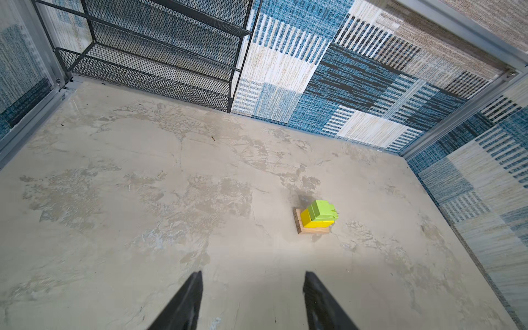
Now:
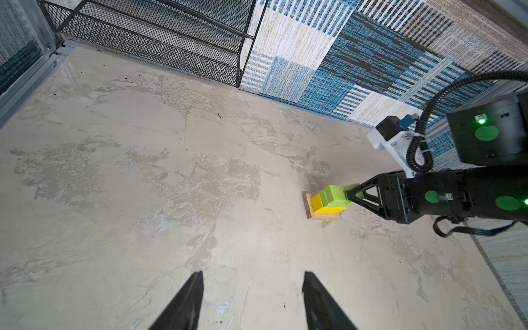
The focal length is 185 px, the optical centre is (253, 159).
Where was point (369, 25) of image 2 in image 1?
[346, 54]
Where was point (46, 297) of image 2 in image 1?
[45, 315]
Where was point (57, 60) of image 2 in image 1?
[66, 93]
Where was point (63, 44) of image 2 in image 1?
[71, 80]
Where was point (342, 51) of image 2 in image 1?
[324, 76]
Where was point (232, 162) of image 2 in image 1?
[225, 181]
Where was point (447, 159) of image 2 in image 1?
[434, 171]
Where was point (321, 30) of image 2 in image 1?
[303, 60]
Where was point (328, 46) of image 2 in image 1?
[311, 73]
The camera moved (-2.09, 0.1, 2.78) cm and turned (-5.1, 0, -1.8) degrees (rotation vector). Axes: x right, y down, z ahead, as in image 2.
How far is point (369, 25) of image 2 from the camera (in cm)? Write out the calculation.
In image 1: (346, 54)
Lens distortion: small, but non-square pixels can throw off triangulation
Depth by eye: about 44.6 cm
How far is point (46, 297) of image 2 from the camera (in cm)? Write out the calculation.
In image 1: (45, 315)
Lens distortion: small, but non-square pixels can throw off triangulation
Depth by eye: about 21.4 cm
